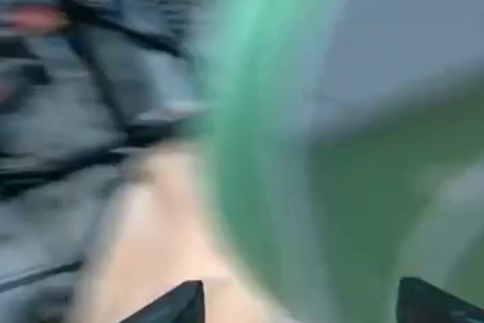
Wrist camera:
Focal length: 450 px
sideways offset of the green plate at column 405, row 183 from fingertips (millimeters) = 35 right
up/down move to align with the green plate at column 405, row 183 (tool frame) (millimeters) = 17 up
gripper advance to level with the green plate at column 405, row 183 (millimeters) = 45
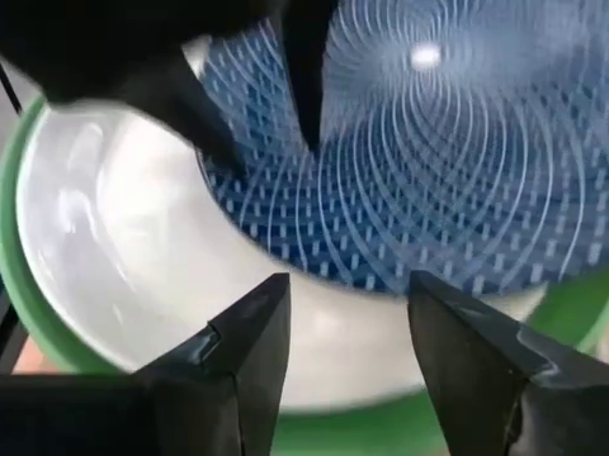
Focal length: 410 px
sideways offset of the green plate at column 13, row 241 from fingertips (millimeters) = 130 left
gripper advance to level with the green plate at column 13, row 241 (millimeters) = 55
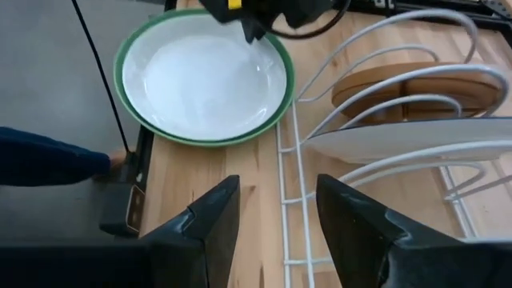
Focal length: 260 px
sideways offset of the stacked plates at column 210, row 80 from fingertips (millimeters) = 81 left
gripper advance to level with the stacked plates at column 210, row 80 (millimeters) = 309
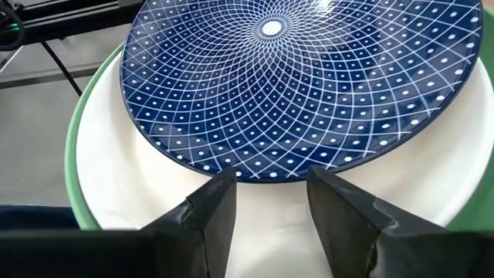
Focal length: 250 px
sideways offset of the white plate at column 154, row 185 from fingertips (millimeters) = 64 left
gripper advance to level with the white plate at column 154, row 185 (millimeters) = 31
